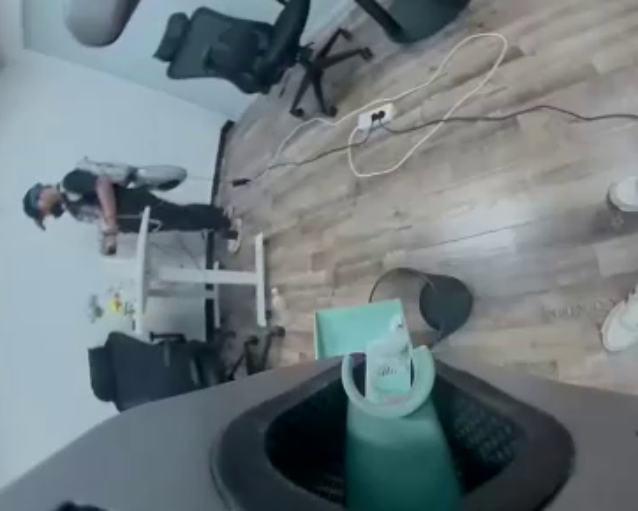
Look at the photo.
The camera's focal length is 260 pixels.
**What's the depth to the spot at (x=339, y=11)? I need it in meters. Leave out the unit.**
1.517

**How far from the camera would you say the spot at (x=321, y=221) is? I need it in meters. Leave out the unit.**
1.359

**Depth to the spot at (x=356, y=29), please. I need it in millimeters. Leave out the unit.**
1328

